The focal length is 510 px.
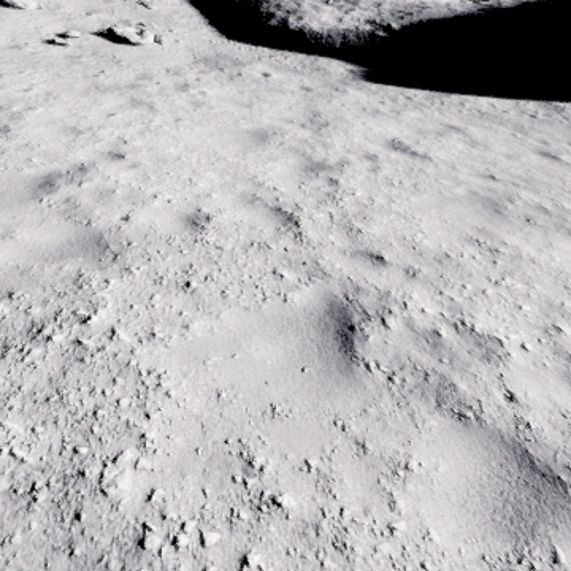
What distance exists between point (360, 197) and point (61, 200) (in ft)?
12.3

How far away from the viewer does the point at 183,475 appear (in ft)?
9.49

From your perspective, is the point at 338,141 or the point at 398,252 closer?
the point at 398,252

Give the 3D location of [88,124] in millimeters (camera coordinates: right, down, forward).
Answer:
(-3291, -2707, 8325)

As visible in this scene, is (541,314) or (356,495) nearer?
(356,495)

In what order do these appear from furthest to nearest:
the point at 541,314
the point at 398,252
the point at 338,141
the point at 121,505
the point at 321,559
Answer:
the point at 338,141 > the point at 398,252 > the point at 541,314 > the point at 121,505 > the point at 321,559

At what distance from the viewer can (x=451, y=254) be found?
5.54 meters

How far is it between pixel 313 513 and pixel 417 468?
27.3 inches

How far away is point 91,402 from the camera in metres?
3.28

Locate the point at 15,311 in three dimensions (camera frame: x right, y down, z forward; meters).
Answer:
(-2.09, 0.19, 3.99)

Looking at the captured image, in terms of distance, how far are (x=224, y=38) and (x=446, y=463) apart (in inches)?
762

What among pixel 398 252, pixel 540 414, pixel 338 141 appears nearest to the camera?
pixel 540 414

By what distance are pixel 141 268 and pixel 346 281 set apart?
6.25 feet

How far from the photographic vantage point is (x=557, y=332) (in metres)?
4.40

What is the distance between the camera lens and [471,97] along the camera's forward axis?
15.9 m

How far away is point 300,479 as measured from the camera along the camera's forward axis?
292 centimetres

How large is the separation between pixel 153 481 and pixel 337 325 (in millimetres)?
1897

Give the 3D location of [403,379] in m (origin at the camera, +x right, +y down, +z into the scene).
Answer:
(0.85, 0.66, 3.69)

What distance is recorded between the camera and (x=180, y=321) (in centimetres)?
404

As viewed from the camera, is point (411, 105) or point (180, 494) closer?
point (180, 494)

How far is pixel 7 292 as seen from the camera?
4193 mm

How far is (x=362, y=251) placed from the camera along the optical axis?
17.8ft

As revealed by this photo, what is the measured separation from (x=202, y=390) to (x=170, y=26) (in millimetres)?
18886
